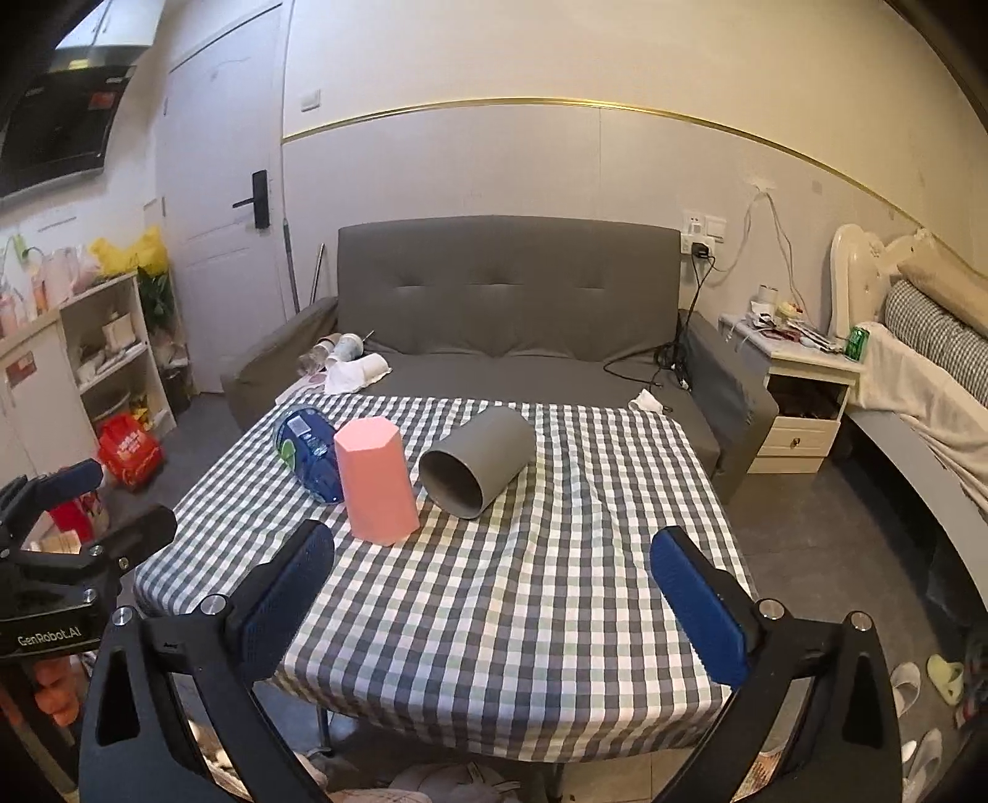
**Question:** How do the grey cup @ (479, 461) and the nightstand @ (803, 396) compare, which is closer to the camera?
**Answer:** the grey cup

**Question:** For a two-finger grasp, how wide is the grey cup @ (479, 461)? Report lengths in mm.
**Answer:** 68 millimeters

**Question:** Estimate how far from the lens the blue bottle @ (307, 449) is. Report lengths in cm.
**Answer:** 31.9 centimeters

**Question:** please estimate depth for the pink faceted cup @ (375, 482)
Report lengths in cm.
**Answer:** 27.9 centimeters

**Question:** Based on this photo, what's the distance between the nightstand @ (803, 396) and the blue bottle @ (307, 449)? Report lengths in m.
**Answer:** 1.501 meters

